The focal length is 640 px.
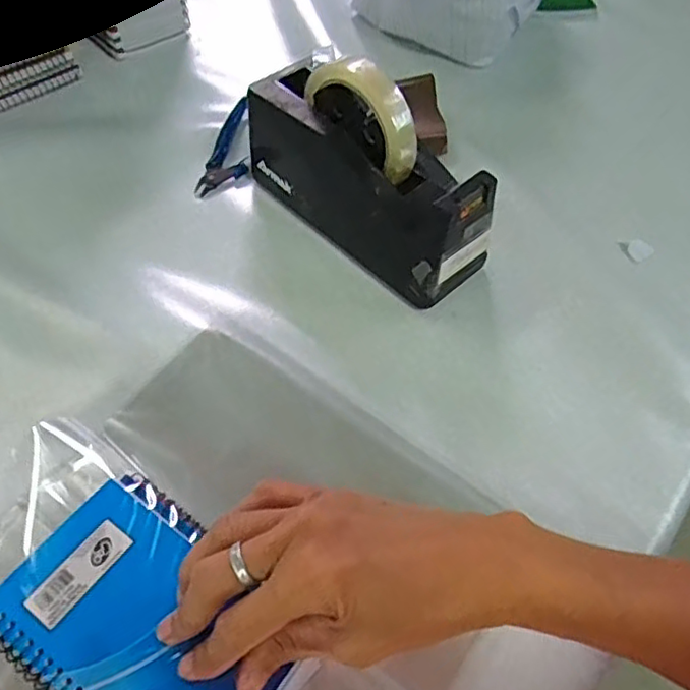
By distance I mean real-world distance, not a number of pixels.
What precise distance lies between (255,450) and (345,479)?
0.201 ft

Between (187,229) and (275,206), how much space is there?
76 mm

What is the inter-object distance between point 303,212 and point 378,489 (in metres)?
0.241

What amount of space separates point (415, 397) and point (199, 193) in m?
0.263

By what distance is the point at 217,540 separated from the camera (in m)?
0.272

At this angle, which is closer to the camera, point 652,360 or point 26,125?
point 652,360

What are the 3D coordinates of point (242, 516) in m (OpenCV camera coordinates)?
(-0.044, 0.074, 0.277)

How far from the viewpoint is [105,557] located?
30.7 cm

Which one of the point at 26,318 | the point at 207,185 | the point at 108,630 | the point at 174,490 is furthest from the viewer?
the point at 207,185

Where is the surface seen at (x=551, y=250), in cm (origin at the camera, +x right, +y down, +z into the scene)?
(16.9, -7.7, 52.3)

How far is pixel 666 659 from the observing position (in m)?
0.279

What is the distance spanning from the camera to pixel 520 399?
0.444 meters

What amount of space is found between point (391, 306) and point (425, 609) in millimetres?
266

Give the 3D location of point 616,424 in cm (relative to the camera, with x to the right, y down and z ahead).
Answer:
(18.5, 5.4, 43.7)

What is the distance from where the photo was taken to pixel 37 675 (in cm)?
27.7

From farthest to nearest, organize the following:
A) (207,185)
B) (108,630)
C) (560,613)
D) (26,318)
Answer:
(207,185)
(26,318)
(108,630)
(560,613)

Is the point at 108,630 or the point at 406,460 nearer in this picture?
the point at 108,630

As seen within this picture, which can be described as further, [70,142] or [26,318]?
[70,142]

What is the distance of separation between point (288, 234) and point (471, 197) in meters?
0.161

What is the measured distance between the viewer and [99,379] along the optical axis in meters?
0.424

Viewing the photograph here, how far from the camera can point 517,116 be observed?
2.068 ft

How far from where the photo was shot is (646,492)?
0.401 m

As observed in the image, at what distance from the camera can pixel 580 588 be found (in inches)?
10.22
